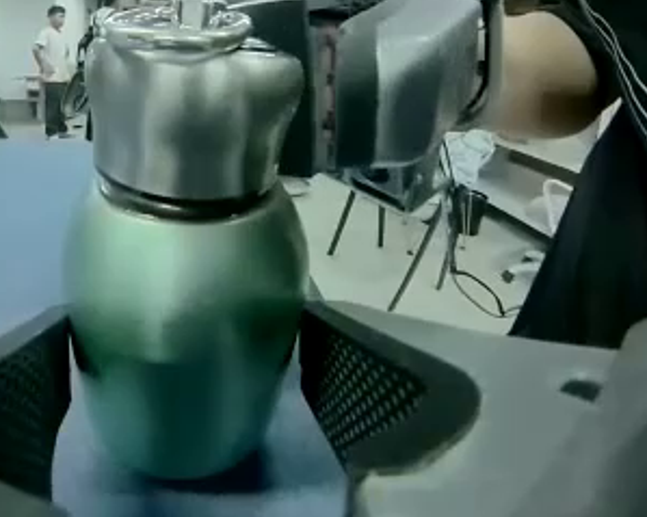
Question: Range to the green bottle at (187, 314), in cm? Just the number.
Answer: 7.9

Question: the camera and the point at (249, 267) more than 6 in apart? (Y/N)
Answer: N.

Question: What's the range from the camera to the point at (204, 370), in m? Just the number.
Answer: 0.089

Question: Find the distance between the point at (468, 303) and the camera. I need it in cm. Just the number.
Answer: 168.9

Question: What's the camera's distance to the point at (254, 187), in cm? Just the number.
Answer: 7.9

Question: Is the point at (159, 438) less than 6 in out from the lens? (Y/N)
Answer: Y.

